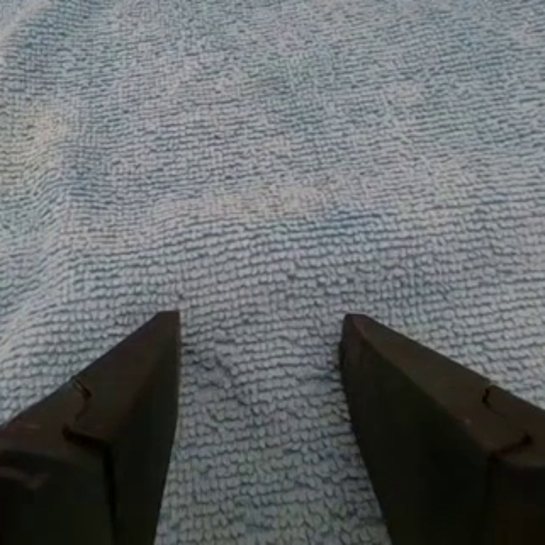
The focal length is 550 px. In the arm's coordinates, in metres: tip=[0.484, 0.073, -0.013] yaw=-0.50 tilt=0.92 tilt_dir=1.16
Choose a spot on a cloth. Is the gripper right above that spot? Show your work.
Cloth: pixel (269, 131)
Where the gripper would land: (263, 335)
Gap right in the image: about 0.004 m
Gap up in the image: about 0.050 m
Image right, in the arm's axes = (cos(yaw), sin(yaw)) = (cos(-0.50), sin(-0.50)) = (0.878, -0.479)
Image up, in the arm's axes = (-sin(yaw), cos(yaw)) = (0.479, 0.878)
Move = gap right * image right + gap up * image up = 0.004 * (0.878, -0.479) + 0.050 * (0.479, 0.878) = (0.027, 0.042) m
Target = tip + move = (0.484, 0.073) + (0.027, 0.042) = (0.511, 0.115) m
Length of the move = sqrt(0.027^2 + 0.042^2) = 0.050 m
Lined up (within 0.02 m)? 0.050 >= 0.02, so no
